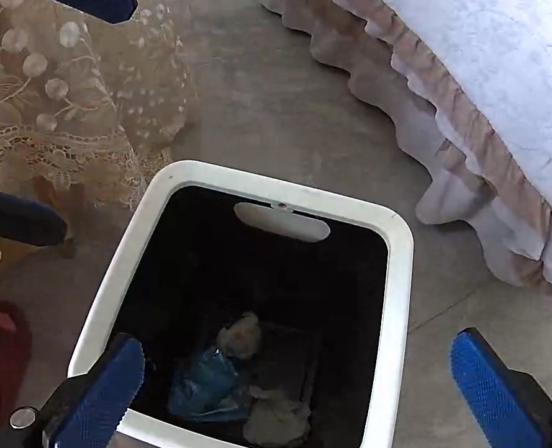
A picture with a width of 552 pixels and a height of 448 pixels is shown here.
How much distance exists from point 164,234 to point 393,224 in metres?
0.18

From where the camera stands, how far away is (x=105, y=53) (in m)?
0.42

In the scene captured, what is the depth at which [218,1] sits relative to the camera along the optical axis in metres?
1.06

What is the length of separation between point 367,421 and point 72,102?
14.27 inches

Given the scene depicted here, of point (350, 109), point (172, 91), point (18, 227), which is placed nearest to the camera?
point (18, 227)

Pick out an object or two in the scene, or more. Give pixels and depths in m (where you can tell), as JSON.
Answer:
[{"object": "wrapper", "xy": [204, 377], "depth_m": 0.394}, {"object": "lace-covered table", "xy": [36, 59]}]

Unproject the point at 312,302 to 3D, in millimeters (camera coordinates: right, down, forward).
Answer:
(42, 91, 434)

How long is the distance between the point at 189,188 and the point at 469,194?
41.5 centimetres

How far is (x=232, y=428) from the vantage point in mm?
403

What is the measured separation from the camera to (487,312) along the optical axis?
55.7 centimetres

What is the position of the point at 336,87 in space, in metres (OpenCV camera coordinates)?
(0.136, -0.312, 0.829)

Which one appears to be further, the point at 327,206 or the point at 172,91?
the point at 172,91

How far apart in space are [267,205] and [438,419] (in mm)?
416

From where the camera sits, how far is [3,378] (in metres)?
0.43

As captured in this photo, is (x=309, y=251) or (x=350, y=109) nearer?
(x=309, y=251)

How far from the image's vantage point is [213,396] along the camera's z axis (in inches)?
15.40

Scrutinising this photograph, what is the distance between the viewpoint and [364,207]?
28.9 cm

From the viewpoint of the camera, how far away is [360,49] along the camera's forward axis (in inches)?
27.94
